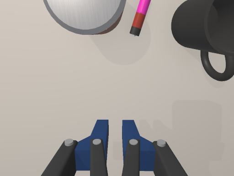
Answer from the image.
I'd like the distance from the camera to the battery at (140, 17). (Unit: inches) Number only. 9.2
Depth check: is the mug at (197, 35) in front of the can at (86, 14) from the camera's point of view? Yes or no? no
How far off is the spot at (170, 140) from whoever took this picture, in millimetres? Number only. 308
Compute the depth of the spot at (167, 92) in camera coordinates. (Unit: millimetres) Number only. 281
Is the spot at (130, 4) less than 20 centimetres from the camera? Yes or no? no
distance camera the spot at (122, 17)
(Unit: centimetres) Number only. 24.6
